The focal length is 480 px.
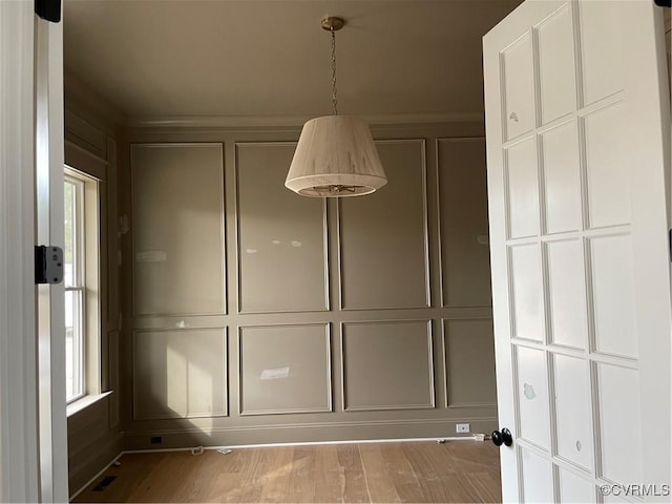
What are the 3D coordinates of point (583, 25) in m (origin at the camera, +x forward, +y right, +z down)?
(1.18, 0.61, -0.56)

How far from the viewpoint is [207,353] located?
4055mm

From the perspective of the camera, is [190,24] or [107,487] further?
[107,487]

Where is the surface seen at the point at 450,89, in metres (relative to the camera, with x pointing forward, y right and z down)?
(3.59, 0.86, -1.22)

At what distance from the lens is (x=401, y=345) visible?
13.6 feet

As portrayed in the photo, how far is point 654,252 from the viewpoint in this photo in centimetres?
96

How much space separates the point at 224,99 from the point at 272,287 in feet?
5.14

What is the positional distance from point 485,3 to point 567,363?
1920mm

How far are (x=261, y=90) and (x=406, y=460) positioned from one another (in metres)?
2.96

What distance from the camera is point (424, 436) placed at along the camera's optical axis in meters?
4.09

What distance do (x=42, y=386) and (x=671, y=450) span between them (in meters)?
1.29

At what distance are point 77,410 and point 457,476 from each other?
2626 mm

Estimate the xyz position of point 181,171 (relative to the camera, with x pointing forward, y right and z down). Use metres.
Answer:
(4.08, -1.32, -0.69)

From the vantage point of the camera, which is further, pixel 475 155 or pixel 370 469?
pixel 475 155

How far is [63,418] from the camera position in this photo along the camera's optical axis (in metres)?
1.09

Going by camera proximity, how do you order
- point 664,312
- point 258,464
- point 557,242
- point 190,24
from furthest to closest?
point 258,464 → point 190,24 → point 557,242 → point 664,312

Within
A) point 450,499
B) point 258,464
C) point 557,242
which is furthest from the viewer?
point 258,464

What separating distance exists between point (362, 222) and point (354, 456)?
190cm

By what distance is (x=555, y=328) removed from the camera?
1306 mm

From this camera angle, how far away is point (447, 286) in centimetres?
418

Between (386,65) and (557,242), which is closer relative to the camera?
(557,242)

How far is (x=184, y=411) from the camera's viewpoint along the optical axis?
4023 millimetres

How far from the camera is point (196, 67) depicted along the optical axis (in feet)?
9.98
